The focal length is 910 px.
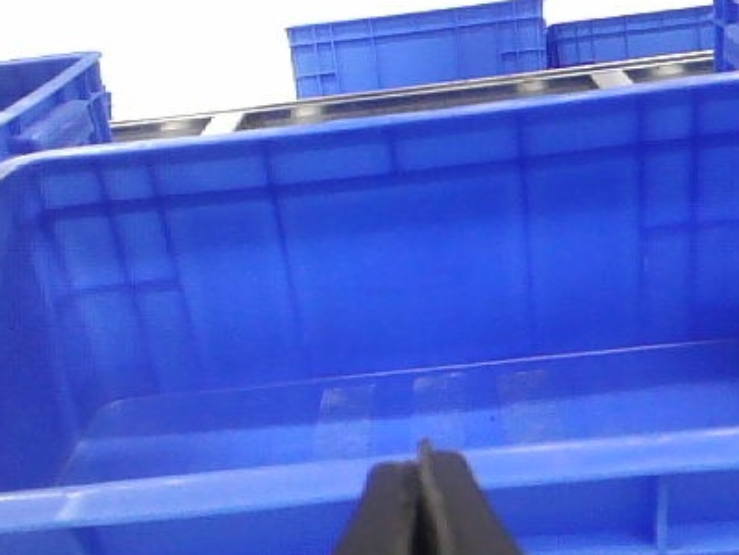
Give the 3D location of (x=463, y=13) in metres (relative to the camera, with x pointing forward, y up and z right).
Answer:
(1.543, 0.447, 0.160)

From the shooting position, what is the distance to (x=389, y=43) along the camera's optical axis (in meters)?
1.557

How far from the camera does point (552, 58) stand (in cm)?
190.3

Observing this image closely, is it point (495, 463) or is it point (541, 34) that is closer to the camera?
point (495, 463)

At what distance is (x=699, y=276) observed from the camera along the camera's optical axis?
0.521 meters

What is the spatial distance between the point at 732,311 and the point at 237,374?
29.7 cm

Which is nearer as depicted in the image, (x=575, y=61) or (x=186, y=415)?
(x=186, y=415)

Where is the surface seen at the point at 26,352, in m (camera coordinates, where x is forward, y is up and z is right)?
(0.490, -0.040, -0.180)

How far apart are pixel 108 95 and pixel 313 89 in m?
0.775

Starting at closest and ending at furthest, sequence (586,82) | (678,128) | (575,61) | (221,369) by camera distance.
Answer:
(678,128) < (221,369) < (586,82) < (575,61)

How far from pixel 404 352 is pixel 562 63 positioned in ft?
4.867

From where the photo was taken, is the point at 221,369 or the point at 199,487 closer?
the point at 199,487

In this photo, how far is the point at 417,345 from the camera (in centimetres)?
54.5

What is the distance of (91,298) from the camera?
1.780 feet

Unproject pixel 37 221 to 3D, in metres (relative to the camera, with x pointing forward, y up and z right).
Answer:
(0.513, 0.031, -0.183)

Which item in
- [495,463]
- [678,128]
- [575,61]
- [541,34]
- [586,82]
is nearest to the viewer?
[495,463]

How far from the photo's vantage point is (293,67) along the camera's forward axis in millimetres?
1577

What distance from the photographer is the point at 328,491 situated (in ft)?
0.692

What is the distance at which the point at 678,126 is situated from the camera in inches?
19.16

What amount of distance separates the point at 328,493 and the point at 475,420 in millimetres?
301

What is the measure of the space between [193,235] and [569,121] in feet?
0.719

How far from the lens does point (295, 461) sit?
497mm

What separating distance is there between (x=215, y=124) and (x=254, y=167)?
0.686 meters
